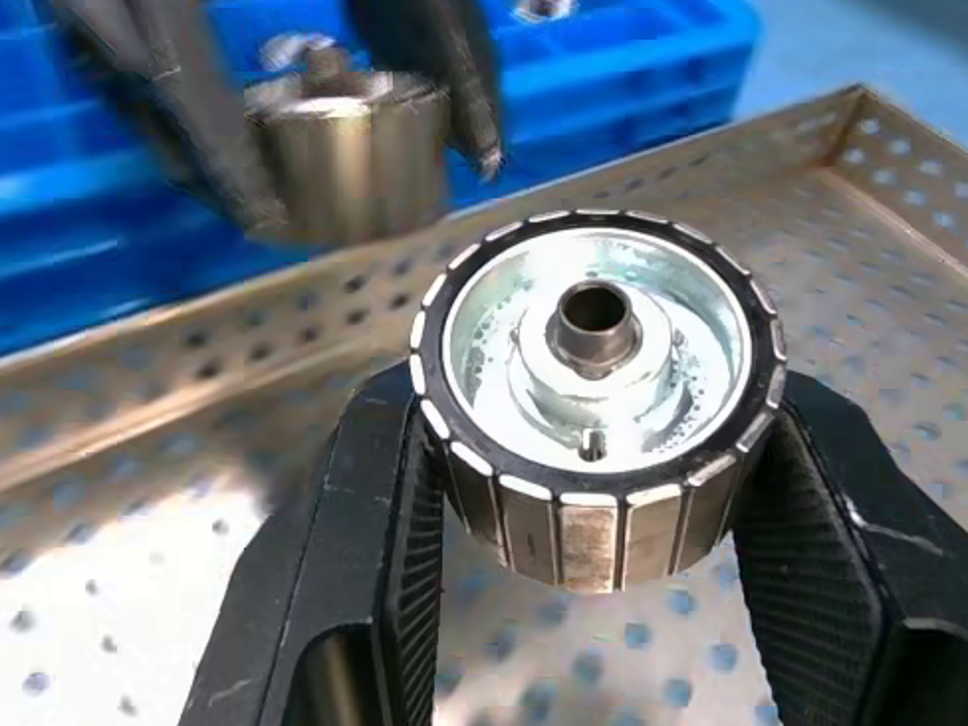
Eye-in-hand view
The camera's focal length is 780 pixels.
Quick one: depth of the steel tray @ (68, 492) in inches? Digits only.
7.5

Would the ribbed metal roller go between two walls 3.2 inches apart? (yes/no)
Yes.

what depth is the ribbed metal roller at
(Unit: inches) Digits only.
2.9

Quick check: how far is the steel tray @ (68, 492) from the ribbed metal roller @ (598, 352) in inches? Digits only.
6.7

